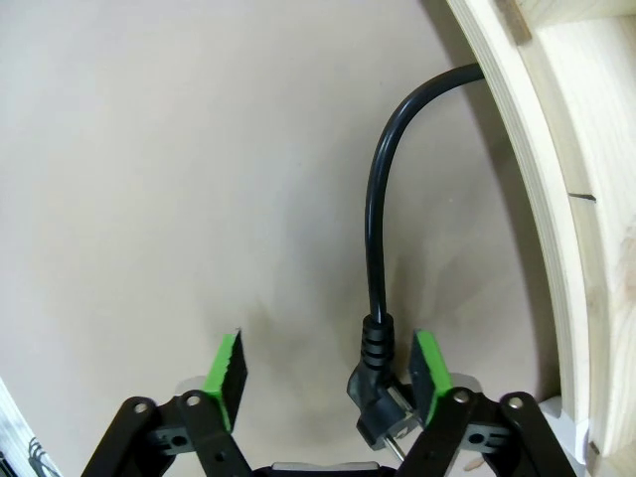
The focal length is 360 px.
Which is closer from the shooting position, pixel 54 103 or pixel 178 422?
pixel 178 422

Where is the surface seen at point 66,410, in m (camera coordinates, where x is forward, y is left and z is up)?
(0.212, 0.198, -0.129)

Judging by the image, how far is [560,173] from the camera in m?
0.10

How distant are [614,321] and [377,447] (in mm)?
117

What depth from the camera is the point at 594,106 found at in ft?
0.27

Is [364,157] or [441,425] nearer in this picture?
[441,425]

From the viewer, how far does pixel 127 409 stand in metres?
0.09

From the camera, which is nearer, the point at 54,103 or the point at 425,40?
the point at 425,40

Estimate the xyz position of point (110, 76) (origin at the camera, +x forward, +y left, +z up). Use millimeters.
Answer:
(163, 116, 96)

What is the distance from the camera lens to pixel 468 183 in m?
0.15

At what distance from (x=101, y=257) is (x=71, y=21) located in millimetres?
158

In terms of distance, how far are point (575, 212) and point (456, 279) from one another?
0.07 meters

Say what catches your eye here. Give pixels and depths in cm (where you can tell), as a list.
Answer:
- cable [375, 199]
- angled plug [378, 402]: 14.9 cm
- wooden shelf [556, 199]: 10.1 cm

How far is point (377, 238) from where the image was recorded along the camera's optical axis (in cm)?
13.9

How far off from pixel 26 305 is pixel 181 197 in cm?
16.2

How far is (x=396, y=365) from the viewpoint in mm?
174

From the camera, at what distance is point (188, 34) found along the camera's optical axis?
15.5cm

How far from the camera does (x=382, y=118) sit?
15.3 cm
